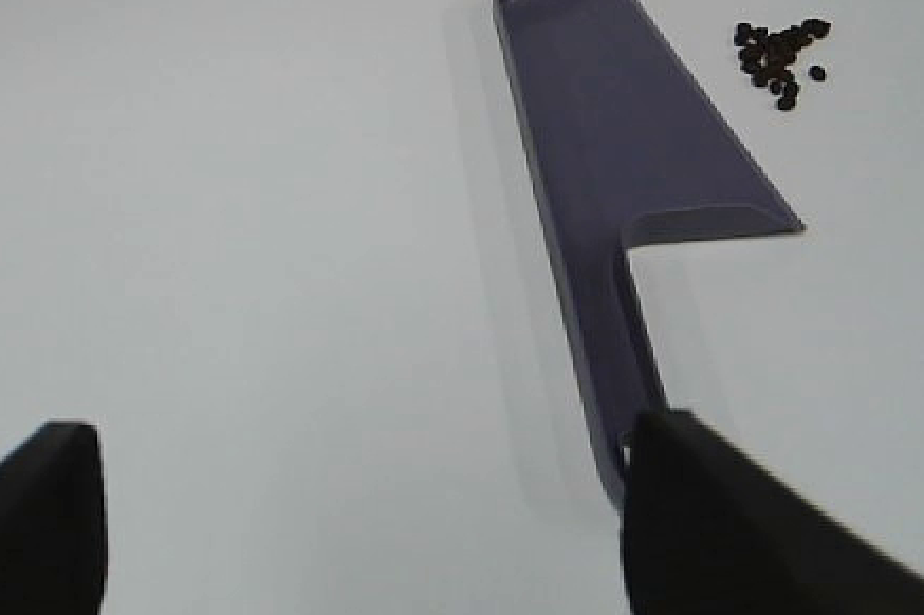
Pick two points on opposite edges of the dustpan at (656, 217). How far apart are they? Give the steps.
Real span ~ 11.6 cm
Opposite edges: (547, 242), (776, 190)
Span in the image = sqrt((776 - 547)**2 + (242 - 190)**2) = 235 px
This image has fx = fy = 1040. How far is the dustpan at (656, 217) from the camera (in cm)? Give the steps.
Depth = focal length * real span / span in the image = 1040 * 11.6 / 235 = 51.3 cm
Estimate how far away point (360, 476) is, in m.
0.406
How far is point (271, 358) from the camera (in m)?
0.446
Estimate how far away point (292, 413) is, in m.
0.426
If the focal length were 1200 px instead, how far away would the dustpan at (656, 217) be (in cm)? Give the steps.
Depth = focal length * real span / span in the image = 1200 * 11.6 / 235 = 59.2 cm
